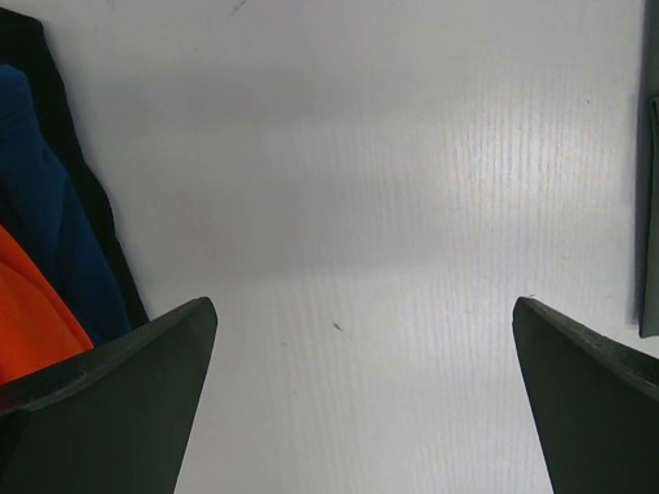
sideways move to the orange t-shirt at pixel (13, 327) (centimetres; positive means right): -13.0
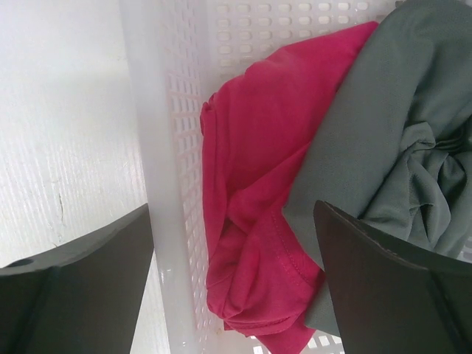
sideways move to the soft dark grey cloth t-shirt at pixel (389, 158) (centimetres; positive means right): 9.7
